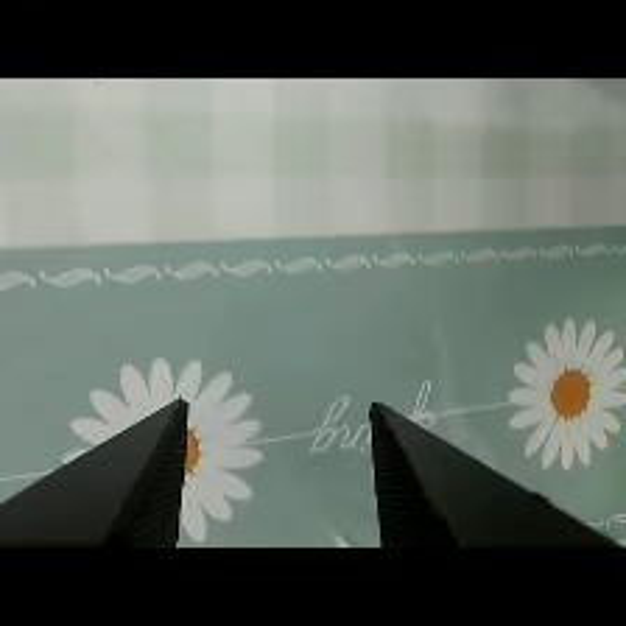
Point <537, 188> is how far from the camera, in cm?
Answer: Point <537, 188> has a depth from the camera of 49.1 cm.
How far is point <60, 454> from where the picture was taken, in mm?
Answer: Point <60, 454> sits 380 mm from the camera.
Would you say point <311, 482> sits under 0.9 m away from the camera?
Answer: yes
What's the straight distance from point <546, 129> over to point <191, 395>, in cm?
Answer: Point <546, 129> and point <191, 395> are 31.8 cm apart.
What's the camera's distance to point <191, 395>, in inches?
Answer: Along the camera's viewing axis, point <191, 395> is 16.0 in out.
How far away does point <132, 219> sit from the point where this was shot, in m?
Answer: The z-distance from the camera to point <132, 219> is 0.387 m.
